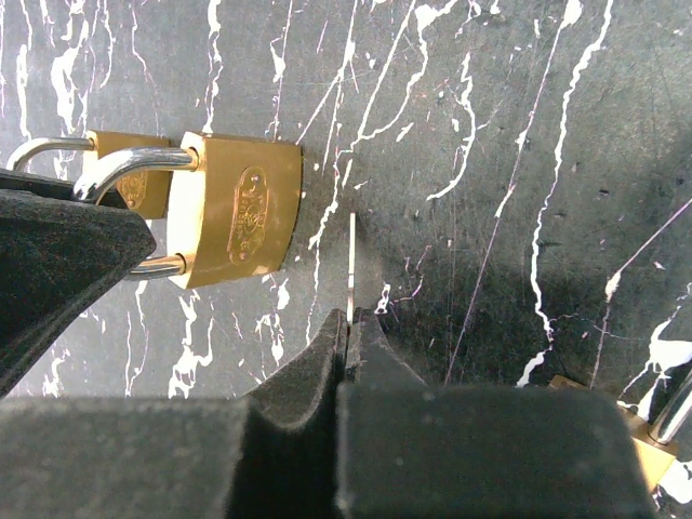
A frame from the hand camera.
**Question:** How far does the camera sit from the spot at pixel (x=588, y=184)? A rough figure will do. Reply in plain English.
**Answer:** Depth: 0.11 m.

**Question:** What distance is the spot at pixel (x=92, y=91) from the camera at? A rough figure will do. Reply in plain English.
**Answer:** Approximately 0.24 m.

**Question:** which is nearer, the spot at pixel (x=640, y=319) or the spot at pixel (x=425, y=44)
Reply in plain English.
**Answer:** I'd say the spot at pixel (x=640, y=319).

